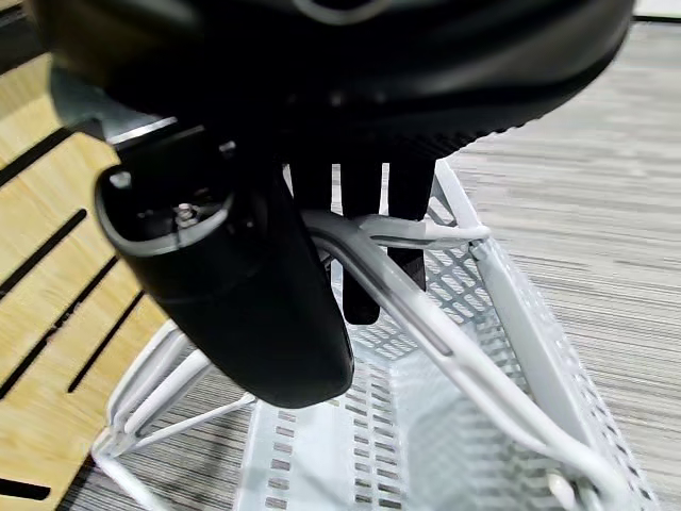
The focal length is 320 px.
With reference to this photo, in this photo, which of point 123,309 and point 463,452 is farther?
point 123,309

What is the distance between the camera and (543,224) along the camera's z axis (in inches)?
34.50

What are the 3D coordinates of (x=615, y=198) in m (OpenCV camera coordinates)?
(0.790, -0.190, 0.915)

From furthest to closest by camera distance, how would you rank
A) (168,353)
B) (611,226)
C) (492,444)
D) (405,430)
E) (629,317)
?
(611,226)
(629,317)
(405,430)
(492,444)
(168,353)

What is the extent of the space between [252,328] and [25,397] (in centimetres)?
51.8

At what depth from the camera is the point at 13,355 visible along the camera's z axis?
0.375 metres

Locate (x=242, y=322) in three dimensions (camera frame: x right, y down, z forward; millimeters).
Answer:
(-20, 11, 65)

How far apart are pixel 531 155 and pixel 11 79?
1256mm

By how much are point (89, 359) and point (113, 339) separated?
46mm

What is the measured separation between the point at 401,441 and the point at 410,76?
35.1 centimetres

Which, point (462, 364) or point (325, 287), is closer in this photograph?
point (325, 287)

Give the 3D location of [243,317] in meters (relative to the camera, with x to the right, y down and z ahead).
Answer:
(-0.019, 0.010, 0.064)

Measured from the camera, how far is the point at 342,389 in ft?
0.324

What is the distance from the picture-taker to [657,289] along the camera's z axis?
2.350ft

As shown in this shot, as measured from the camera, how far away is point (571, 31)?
50 millimetres

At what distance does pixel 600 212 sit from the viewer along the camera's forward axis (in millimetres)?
883

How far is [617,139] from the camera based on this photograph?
1098mm

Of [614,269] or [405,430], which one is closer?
[405,430]

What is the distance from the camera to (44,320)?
1.336 feet

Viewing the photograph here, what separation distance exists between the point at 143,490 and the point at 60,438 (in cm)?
36.9

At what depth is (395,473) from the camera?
11.85 inches

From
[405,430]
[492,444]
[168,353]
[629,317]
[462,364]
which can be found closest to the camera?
[462,364]

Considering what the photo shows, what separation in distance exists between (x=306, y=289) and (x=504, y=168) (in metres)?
1.168
